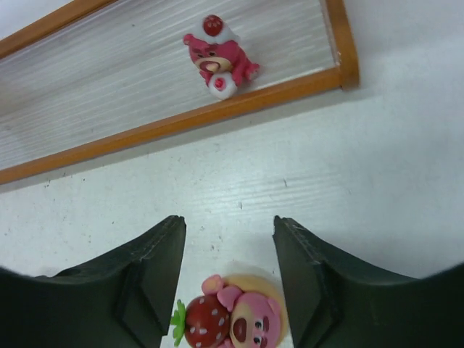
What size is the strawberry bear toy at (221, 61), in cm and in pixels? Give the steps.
Actual size ~ 5.2 cm
Endpoints: (196, 26), (239, 85)
Size in pixels = sqrt((239 - 196)**2 + (85 - 26)**2) = 73 px
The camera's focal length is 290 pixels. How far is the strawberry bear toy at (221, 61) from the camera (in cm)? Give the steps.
Distance from the camera = focal length * actual size / size in pixels = 290 * 5.2 / 73 = 20.7 cm
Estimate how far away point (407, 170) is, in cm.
18.4
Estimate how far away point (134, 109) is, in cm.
28.0
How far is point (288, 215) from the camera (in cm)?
20.8
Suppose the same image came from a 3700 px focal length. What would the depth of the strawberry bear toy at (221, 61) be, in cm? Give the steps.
Distance from the camera = focal length * actual size / size in pixels = 3700 * 5.2 / 73 = 263.6 cm
